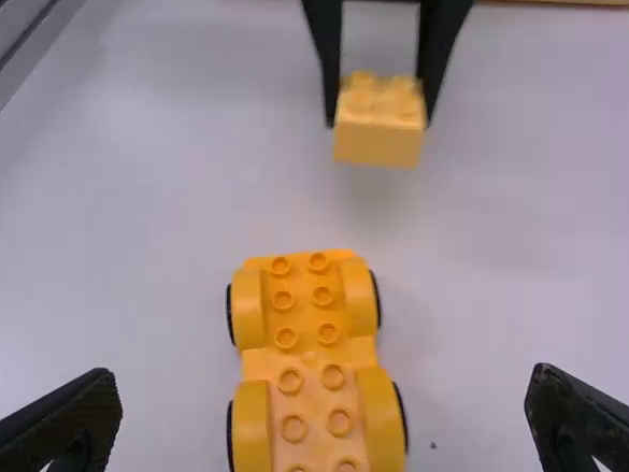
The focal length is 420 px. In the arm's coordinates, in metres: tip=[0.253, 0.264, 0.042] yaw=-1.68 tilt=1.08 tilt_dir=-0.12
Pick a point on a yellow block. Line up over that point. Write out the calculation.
Yellow block: at (380, 126)
Going straight down, the gripper lands at: (319, 439)
Error right in the picture ≈ 0.022 m
Error up in the picture ≈ 0.088 m
Picture right, in the arm's axes = (cos(yaw), sin(yaw)) = (cos(-1.68), sin(-1.68)) = (-0.109, -0.994)
Picture up, in the arm's axes = (-sin(yaw), cos(yaw)) = (0.994, -0.109)
Move = error right × picture right + error up × picture up = 0.022 × (-0.109, -0.994) + 0.088 × (0.994, -0.109) = (0.085, -0.031) m
Target = tip + move = (0.253, 0.264) + (0.085, -0.031) = (0.338, 0.233) m
Distance to move = √(0.085² + (-0.031)²) = 0.090 m
Lined up already (within 0.02 m)? 0.090 ≥ 0.02, so no
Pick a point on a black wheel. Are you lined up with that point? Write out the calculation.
Black wheel: at (229, 409)
Going straight down, the gripper lands at: (319, 439)
Error right in the picture ≈ -0.031 m
Error up in the picture ≈ 0.011 m
Picture right, in the arm's axes = (cos(yaw), sin(yaw)) = (cos(-1.68), sin(-1.68)) = (-0.109, -0.994)
Picture up, in the arm's axes = (-sin(yaw), cos(yaw)) = (0.994, -0.109)
Move = error right × picture right + error up × picture up = -0.031 × (-0.109, -0.994) + 0.011 × (0.994, -0.109) = (0.014, 0.030) m
Target = tip + move = (0.253, 0.264) + (0.014, 0.030) = (0.267, 0.294) m
Distance to move = √(0.014² + 0.030²) = 0.033 m
Lined up (within 0.02 m)? 0.033 ≥ 0.02, so no
